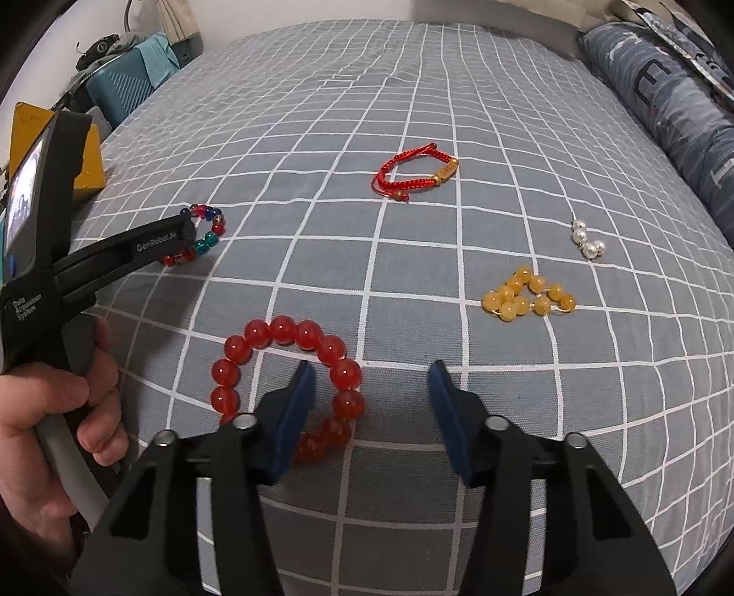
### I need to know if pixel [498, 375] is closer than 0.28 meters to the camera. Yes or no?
Yes

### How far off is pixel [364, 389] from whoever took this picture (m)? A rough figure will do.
0.12 meters

